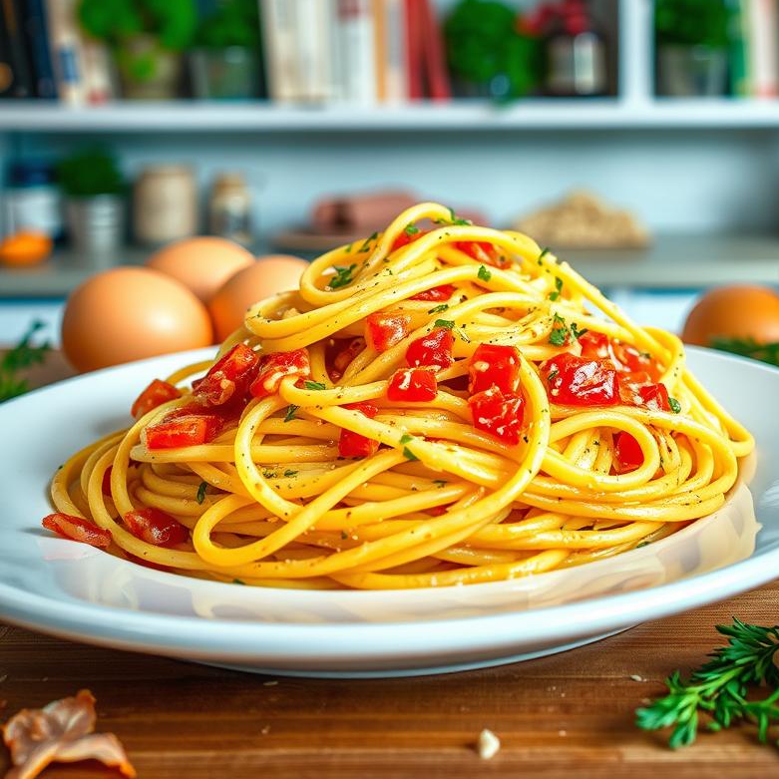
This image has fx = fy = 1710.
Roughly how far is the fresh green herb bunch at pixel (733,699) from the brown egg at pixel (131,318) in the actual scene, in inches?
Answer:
11.8
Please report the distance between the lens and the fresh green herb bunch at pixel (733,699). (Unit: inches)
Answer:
15.9
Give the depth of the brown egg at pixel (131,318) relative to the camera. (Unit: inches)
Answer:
24.4
